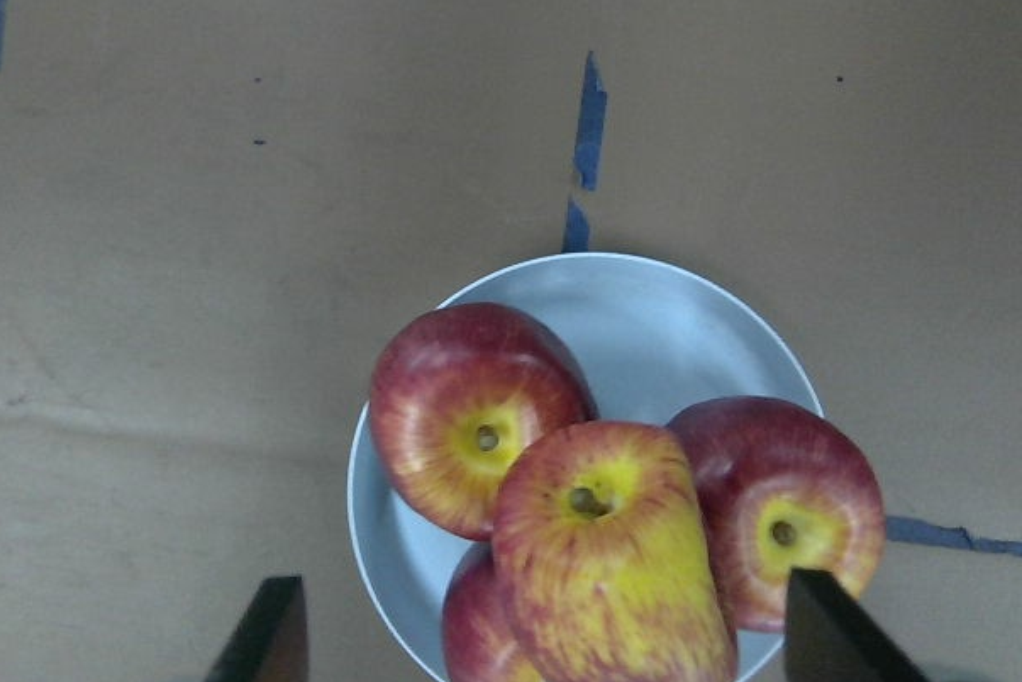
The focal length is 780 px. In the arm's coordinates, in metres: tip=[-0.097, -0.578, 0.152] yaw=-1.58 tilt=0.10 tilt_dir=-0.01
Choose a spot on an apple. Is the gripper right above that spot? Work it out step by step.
Apple: pixel (599, 542)
Spot straight below the gripper: (533, 550)
Error right in the picture ≈ 0.016 m
Error up in the picture ≈ 0.003 m
Picture right, in the arm's axes = (cos(yaw), sin(yaw)) = (cos(-1.58), sin(-1.58)) = (-0.009, -1.000)
Picture up, in the arm's axes = (-sin(yaw), cos(yaw)) = (1.000, -0.009)
Move = error right × picture right + error up × picture up = 0.016 × (-0.009, -1.000) + 0.003 × (1.000, -0.009) = (0.003, -0.016) m
New position = tip + move = (-0.097, -0.578) + (0.003, -0.016) = (-0.094, -0.594) m
Distance to move = √(0.003² + (-0.016)²) = 0.016 m
Lined up (within 0.02 m)? 0.016 < 0.02, so yes
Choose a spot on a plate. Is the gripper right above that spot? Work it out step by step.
Plate: pixel (661, 341)
Spot straight below the gripper: (533, 550)
Error right in the picture ≈ 0.058 m
Error up in the picture ≈ 0.047 m
Picture right, in the arm's axes = (cos(yaw), sin(yaw)) = (cos(-1.58), sin(-1.58)) = (-0.009, -1.000)
Picture up, in the arm's axes = (-sin(yaw), cos(yaw)) = (1.000, -0.009)
Move = error right × picture right + error up × picture up = 0.058 × (-0.009, -1.000) + 0.047 × (1.000, -0.009) = (0.046, -0.058) m
New position = tip + move = (-0.097, -0.578) + (0.046, -0.058) = (-0.051, -0.636) m
Distance to move = √(0.046² + (-0.058)²) = 0.074 m
Lined up (within 0.02 m)? 0.074 ≥ 0.02, so no
